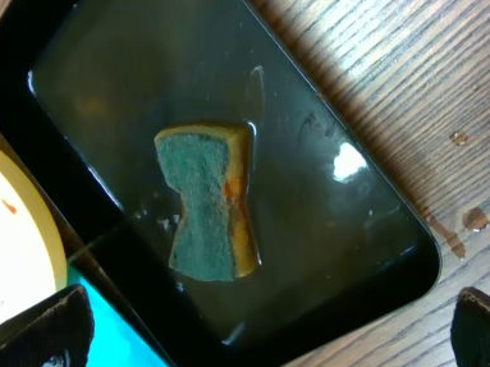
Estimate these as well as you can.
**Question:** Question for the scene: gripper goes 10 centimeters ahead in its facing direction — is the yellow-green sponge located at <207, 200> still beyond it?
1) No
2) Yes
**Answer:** 2

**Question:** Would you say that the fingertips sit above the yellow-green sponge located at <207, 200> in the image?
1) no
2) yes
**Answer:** 1

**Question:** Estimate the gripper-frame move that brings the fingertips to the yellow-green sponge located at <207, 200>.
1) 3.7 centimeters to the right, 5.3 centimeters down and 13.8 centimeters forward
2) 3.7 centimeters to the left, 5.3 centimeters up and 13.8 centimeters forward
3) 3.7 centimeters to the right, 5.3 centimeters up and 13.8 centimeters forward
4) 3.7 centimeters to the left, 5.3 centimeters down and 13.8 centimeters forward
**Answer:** 4

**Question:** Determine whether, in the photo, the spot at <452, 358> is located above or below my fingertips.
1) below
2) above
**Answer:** 1

